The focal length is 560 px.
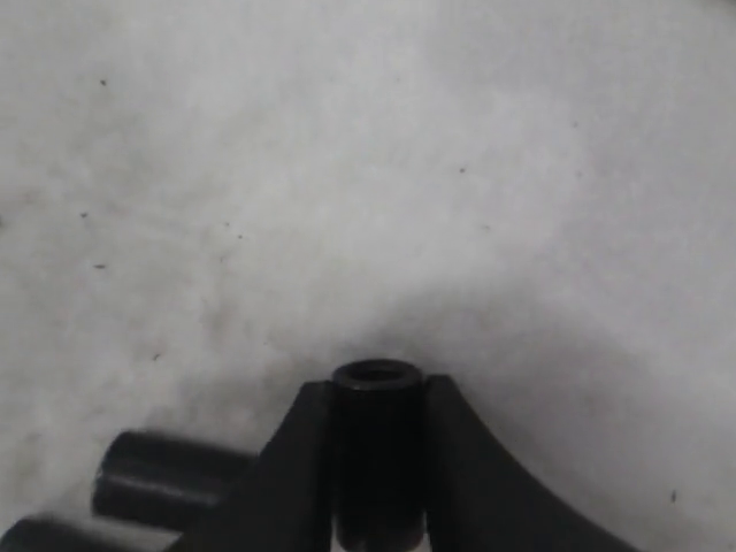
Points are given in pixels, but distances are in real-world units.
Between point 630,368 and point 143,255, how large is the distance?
0.108 metres

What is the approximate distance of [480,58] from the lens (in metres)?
0.114

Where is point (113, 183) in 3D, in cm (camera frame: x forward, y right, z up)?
(11.6, -5.2, 1.4)

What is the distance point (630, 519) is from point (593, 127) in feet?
0.293

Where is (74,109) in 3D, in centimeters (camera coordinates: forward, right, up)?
(11.3, -5.9, 2.8)

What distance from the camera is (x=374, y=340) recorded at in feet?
0.402

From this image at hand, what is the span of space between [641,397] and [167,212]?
0.110 m

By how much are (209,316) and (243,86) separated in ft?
0.159

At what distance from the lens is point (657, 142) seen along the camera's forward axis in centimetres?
11.8

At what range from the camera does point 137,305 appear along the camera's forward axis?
0.393 ft

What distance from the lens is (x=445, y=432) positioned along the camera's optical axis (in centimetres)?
9.5

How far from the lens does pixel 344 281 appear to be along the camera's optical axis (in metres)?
0.120

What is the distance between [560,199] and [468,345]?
0.121 feet

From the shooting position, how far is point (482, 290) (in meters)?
0.122

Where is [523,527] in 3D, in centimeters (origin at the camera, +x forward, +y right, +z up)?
(6.9, 1.9, -3.3)

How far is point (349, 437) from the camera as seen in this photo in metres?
0.105

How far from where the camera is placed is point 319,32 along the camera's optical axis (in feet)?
0.368
